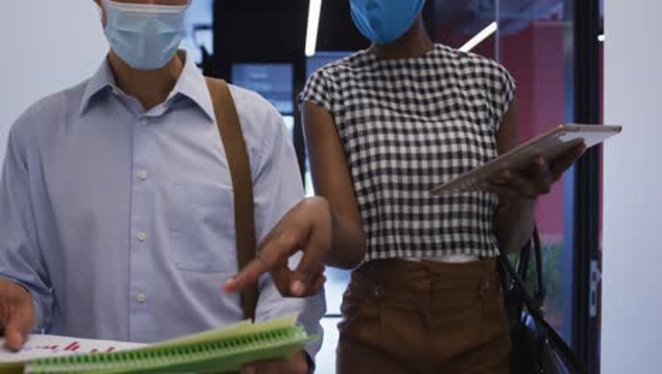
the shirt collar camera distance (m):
1.52
